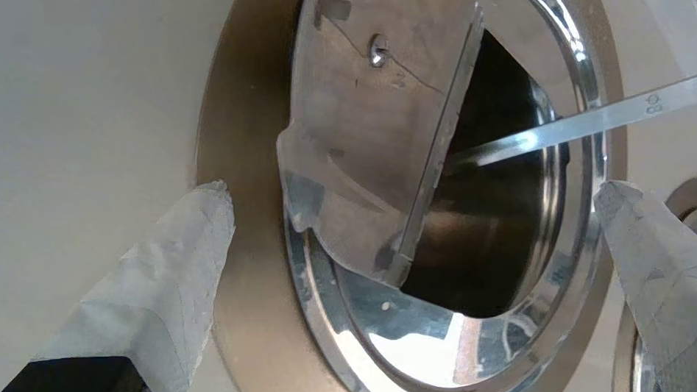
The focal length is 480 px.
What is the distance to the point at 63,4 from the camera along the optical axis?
0.457ft

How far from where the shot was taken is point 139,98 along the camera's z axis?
0.497ft

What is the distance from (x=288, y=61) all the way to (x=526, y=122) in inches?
6.03

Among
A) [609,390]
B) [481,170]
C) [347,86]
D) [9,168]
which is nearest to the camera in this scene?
[9,168]

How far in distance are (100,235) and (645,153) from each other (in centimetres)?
38.1

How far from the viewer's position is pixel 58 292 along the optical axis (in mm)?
139

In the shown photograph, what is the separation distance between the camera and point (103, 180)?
0.478ft

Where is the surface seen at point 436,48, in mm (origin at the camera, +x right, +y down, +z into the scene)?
(37, -62, 203)

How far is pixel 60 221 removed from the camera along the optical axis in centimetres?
13.9

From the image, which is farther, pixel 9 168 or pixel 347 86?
pixel 347 86

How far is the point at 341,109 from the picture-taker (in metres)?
0.186

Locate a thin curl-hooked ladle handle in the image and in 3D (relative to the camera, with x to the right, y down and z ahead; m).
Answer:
[639, 107], at (0.163, -0.050, 0.261)

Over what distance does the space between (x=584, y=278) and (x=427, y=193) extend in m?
0.169

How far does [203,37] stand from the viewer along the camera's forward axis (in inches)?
6.40

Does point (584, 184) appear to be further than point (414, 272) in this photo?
Yes

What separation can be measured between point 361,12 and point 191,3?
59 millimetres

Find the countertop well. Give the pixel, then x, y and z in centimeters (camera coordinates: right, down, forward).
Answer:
(255,365), at (-3.4, 6.2, 17.3)

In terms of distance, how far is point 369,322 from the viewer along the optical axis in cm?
19.9

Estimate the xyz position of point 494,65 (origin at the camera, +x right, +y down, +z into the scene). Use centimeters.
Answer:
(7.5, -6.6, 24.5)
